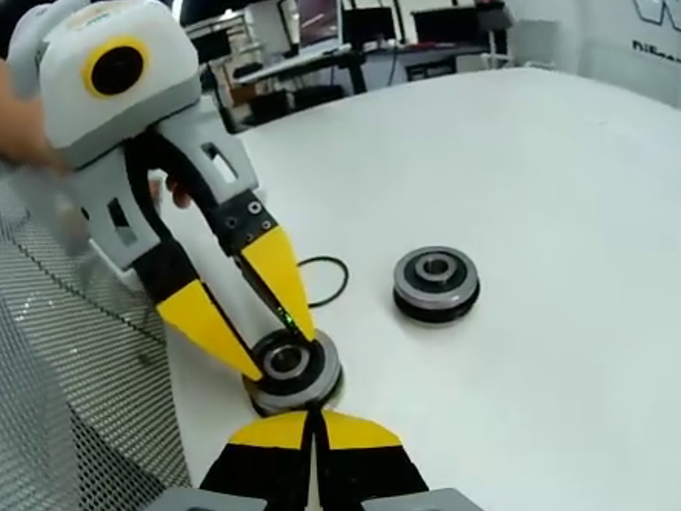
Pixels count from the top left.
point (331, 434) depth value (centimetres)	8.7
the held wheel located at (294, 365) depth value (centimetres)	12.5
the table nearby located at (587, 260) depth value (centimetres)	15.8
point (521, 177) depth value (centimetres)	24.7
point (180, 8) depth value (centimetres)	278.5
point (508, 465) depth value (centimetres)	9.0
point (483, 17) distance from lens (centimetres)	151.6
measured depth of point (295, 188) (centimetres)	30.4
